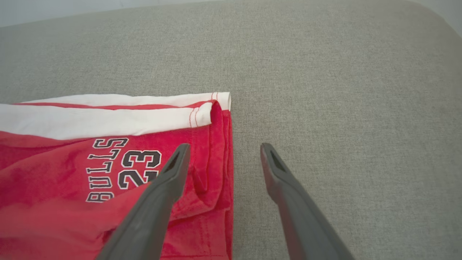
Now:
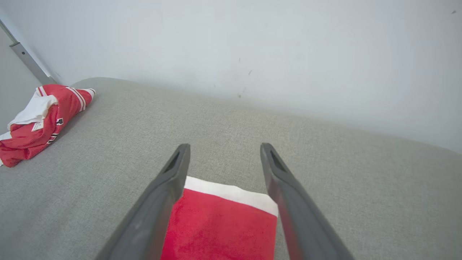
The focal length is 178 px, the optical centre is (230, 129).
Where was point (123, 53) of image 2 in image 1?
out of view
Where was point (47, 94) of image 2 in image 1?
out of view
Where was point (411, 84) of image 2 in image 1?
out of view
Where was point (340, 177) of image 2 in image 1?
[265, 40]
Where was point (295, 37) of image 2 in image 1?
out of view
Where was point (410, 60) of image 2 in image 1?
out of view
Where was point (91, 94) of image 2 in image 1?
out of view
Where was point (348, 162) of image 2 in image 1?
[274, 24]
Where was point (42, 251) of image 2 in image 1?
out of view
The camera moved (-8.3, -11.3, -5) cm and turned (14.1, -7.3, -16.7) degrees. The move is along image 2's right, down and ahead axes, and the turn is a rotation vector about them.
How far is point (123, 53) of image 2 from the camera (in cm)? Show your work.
Match in image 1: out of view, so can't triangulate
Estimated depth ≈ 62.5 cm
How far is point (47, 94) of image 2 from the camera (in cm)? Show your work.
Match in image 1: out of view, so can't triangulate
Estimated depth ≈ 40.0 cm
